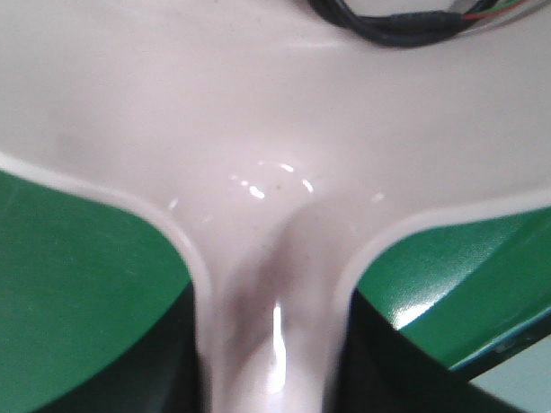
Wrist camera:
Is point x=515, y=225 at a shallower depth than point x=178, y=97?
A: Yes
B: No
B: No
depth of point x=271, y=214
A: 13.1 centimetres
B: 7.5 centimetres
A: 13.1 centimetres
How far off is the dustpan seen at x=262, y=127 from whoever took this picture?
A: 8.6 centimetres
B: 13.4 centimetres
B: 13.4 centimetres
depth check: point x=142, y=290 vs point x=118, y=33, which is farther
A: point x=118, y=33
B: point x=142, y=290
B: point x=142, y=290
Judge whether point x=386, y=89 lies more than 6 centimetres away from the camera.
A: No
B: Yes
B: Yes
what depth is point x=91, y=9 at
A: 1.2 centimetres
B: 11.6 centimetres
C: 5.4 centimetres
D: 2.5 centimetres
B: 11.6 centimetres
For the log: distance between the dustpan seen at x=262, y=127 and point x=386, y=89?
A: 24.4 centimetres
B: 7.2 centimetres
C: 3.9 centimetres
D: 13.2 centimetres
C: 3.9 centimetres
